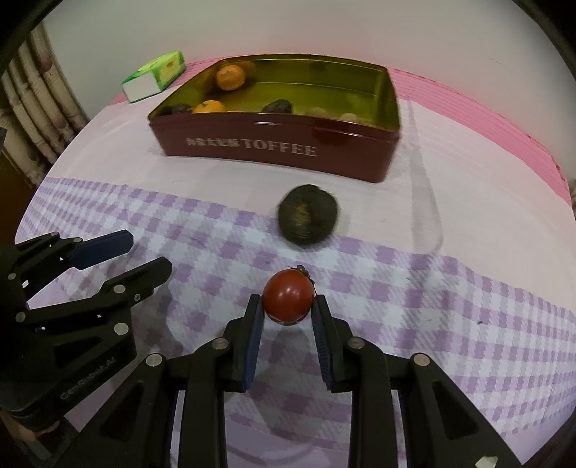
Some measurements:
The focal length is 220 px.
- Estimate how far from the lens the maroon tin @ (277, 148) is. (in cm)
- 17 centimeters
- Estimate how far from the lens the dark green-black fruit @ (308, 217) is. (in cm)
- 13 centimeters
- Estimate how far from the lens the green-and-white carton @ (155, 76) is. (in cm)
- 28 centimeters
